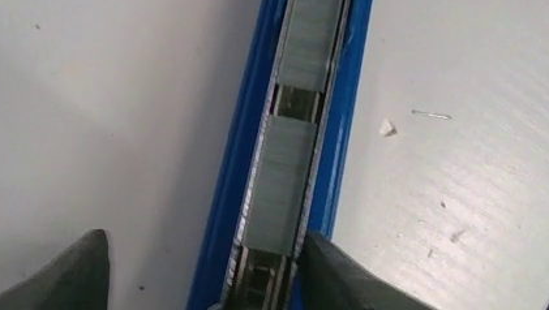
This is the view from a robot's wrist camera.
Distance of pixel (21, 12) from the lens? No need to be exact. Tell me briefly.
Close to 17 cm.
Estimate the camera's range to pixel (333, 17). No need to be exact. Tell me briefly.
About 15 cm from the camera.
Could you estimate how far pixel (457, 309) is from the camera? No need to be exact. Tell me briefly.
Somewhere near 17 cm.
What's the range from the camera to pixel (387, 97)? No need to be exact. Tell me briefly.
18 cm or so.
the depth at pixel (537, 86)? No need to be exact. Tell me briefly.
Around 19 cm.
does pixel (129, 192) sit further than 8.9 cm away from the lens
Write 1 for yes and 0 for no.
1
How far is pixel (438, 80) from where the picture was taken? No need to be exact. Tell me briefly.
19 cm, roughly.
